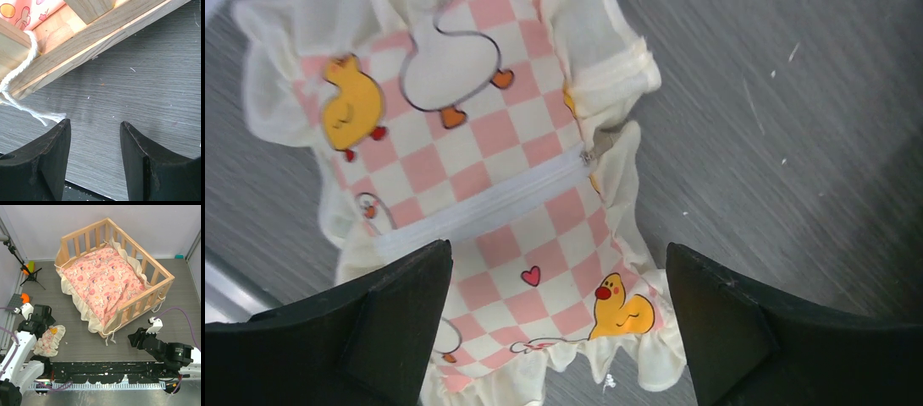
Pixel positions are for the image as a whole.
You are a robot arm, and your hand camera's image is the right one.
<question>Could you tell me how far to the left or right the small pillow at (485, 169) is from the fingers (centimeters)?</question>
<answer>2.9 left</answer>
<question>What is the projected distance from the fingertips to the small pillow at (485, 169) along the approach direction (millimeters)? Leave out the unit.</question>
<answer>23</answer>
